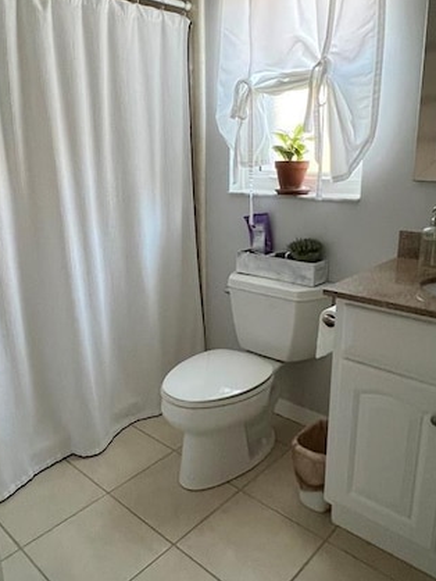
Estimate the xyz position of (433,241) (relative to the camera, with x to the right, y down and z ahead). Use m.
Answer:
(0.72, -0.17, 1.60)

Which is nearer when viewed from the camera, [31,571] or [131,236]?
[31,571]

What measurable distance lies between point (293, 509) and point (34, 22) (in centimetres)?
196

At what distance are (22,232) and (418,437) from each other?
1465 millimetres

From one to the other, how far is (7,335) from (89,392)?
1.42ft

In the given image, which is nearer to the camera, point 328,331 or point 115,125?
point 328,331

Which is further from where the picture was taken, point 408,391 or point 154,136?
point 154,136

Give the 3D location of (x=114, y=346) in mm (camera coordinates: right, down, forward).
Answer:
(-483, 252, 2045)

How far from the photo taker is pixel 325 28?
5.50ft

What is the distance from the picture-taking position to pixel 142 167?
6.38ft

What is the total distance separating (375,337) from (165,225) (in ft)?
3.72

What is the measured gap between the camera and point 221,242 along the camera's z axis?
7.37 feet

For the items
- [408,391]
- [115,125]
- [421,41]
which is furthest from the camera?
[115,125]

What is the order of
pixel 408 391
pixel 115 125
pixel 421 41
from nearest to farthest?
pixel 408 391, pixel 421 41, pixel 115 125

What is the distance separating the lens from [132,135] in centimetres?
187

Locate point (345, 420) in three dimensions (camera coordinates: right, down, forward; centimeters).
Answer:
(38, 40, 147)

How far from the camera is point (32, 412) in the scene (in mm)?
1808

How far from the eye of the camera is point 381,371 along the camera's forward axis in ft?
4.45

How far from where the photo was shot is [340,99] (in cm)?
171

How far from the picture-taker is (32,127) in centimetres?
160

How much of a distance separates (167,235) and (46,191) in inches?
24.9

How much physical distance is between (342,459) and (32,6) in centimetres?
185

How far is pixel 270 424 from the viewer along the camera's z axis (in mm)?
2015
